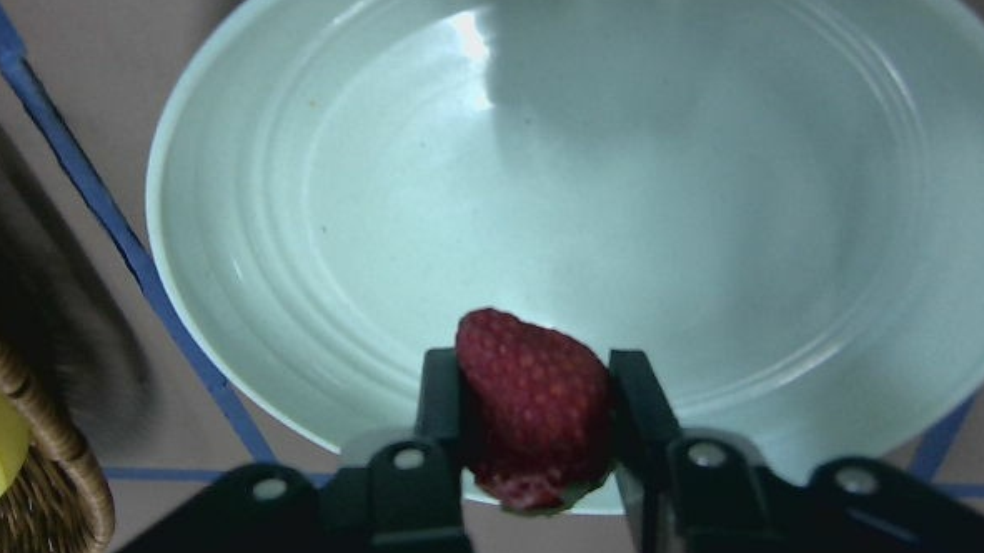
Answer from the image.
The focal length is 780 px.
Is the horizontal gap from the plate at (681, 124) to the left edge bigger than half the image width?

yes

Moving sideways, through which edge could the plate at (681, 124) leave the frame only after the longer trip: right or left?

left

